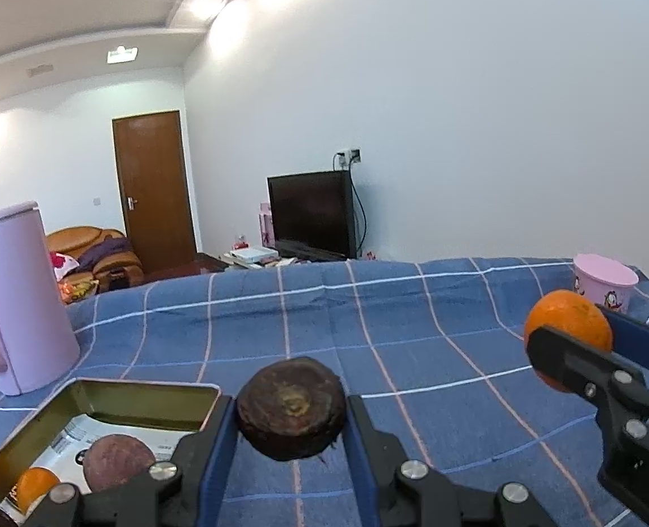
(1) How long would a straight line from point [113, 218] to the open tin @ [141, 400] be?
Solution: 416.5 centimetres
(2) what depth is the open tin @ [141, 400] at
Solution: 22.5 centimetres
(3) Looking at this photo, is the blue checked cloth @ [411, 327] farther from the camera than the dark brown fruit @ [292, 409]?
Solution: Yes
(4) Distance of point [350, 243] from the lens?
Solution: 169.2 centimetres
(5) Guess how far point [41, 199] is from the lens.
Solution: 297.1 centimetres
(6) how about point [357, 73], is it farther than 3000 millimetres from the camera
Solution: No
